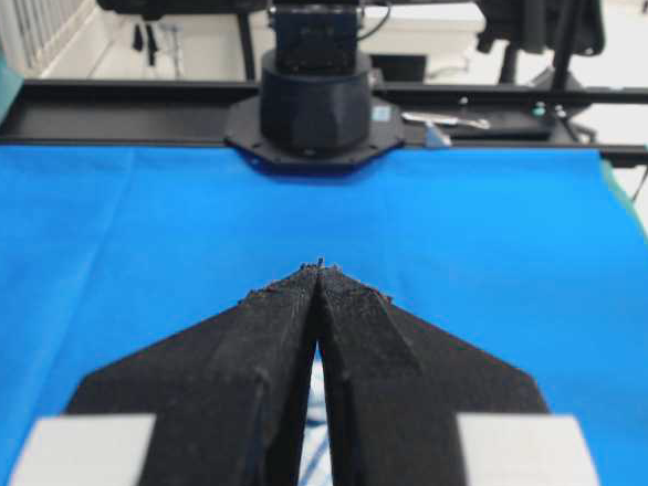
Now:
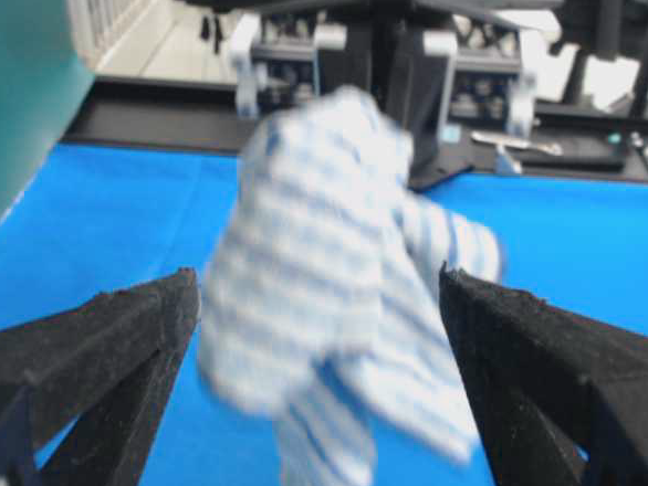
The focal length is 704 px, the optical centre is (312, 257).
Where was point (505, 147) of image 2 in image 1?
[435, 124]
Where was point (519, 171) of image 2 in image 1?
[448, 144]
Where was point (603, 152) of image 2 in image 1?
[529, 124]
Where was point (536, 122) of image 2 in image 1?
[463, 100]
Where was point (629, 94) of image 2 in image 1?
[550, 68]
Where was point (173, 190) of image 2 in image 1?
[106, 182]
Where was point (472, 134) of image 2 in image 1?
[402, 114]
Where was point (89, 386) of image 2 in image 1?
on the gripper
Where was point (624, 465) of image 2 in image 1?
on the gripper
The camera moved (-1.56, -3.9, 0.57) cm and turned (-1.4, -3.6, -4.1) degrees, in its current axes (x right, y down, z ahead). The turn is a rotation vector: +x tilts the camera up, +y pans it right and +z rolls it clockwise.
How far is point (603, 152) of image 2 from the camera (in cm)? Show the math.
Match in image 1: (529, 124)
Lens distortion: small
Corrected for the turn = (529, 124) rotated by (1.4, 3.6, 4.1) degrees = (590, 121)
Disparity in y = 121 - 152 = -31 px
Pixels from centre = 121 - 257 = -136 px
Depth = (focal length · move down - pixels from centre · move ahead) / disparity = (704 · (-3.9) - (-136) · 0.57) / (-31) = (-2745.6 - (-77.52)) / (-31) = -2668.08 / (-31) = 86.1 cm
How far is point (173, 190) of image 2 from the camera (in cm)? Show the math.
Match in image 1: (106, 182)
Lens distortion: small
Corrected for the turn = (106, 182) rotated by (1.4, 3.6, 4.1) degrees = (159, 153)
Disparity in y = 153 - 190 = -37 px
Pixels from centre = 153 - 257 = -104 px
Depth = (focal length · move down - pixels from centre · move ahead) / disparity = (704 · (-3.9) - (-104) · 0.57) / (-37) = (-2745.6 - (-59.28)) / (-37) = -2686.32 / (-37) = 72.6 cm
